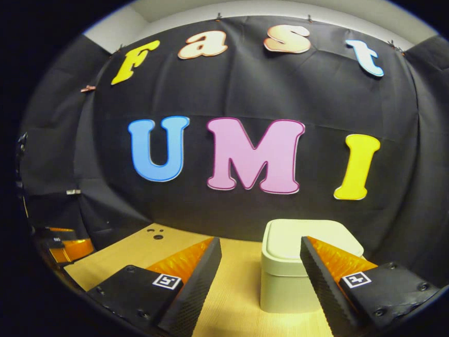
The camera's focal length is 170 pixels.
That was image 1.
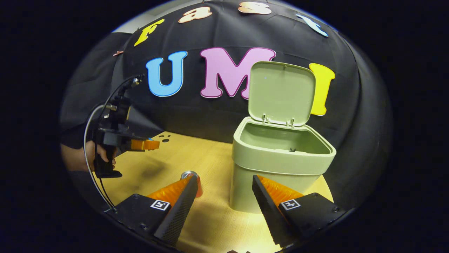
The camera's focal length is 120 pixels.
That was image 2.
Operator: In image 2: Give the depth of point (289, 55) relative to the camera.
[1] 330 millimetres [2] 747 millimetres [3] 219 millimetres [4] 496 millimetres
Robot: [1] 330 millimetres
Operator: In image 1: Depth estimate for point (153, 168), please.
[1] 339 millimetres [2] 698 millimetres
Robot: [2] 698 millimetres
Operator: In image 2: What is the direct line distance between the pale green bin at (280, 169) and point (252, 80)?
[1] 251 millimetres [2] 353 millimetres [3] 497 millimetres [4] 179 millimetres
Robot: [1] 251 millimetres
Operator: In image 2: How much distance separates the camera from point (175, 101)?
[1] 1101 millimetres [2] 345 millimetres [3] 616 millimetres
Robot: [3] 616 millimetres
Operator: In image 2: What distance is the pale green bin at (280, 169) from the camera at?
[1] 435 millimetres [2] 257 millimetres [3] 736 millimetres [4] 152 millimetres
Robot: [4] 152 millimetres
